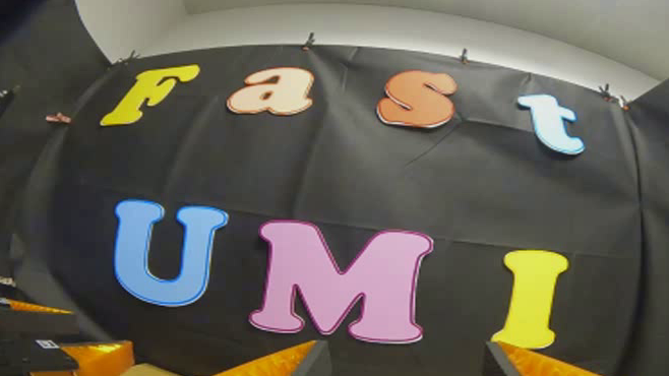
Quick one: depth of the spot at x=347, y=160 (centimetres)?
67.9 cm
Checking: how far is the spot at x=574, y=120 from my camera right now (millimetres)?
660 mm
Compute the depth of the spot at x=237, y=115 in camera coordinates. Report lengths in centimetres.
76.2 cm
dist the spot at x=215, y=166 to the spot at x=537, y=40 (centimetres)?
136.4 cm
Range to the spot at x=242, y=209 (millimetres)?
680 mm
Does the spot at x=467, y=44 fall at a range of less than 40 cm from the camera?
No
